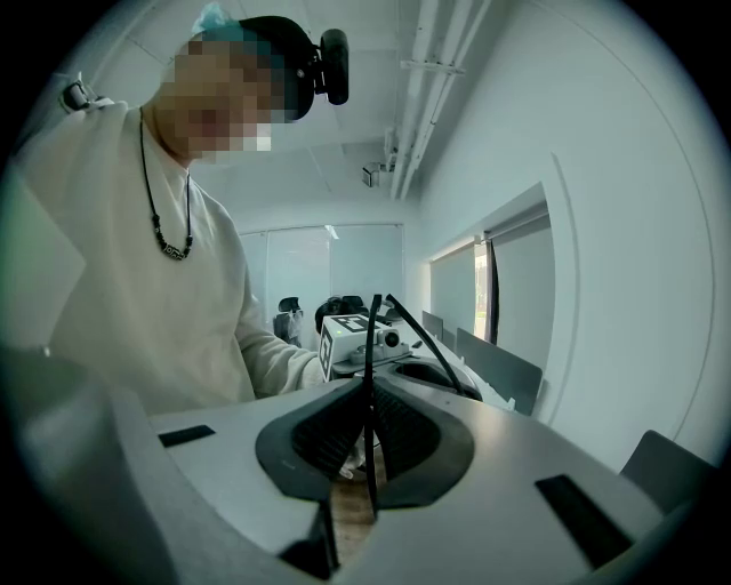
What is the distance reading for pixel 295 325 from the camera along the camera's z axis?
205.2 cm

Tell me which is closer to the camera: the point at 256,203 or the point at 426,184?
the point at 426,184

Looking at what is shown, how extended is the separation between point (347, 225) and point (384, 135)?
1522 millimetres

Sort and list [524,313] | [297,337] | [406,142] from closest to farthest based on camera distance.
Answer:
[524,313]
[406,142]
[297,337]

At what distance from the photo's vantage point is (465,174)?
113.0 cm

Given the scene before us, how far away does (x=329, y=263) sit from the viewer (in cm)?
277.1

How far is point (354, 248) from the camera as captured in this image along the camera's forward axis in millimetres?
2757

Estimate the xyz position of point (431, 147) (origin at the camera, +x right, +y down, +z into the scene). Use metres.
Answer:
(0.830, -1.929, 1.786)

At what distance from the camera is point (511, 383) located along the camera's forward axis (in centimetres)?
60.8

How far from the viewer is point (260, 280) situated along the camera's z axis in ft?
9.156

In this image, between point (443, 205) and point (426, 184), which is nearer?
point (443, 205)

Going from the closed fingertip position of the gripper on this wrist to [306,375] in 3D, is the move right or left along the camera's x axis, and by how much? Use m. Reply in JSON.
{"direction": "left", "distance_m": 0.088}

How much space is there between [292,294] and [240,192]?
7.765 ft

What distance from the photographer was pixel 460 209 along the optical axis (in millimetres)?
1288

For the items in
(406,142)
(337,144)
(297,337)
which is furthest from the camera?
(337,144)

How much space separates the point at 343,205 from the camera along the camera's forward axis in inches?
106.30

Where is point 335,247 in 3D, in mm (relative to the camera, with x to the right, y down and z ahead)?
(-540, -781, 2760)

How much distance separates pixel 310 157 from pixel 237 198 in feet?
5.416

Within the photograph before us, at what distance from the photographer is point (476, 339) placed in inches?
37.77

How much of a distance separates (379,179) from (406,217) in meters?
0.768

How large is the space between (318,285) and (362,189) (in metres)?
1.805

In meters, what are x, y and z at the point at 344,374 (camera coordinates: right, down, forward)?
(-0.022, 0.076, 0.155)

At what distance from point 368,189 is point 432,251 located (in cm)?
159.6

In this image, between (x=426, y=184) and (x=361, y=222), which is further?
(x=361, y=222)

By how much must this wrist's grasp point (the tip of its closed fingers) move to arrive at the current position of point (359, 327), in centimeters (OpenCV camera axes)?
(-0.3, -1.5, 9.3)

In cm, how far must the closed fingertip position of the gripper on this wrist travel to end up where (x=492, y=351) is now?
99.3

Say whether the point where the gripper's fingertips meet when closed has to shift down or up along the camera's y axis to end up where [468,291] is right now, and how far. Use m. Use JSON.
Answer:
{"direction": "up", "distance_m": 0.079}
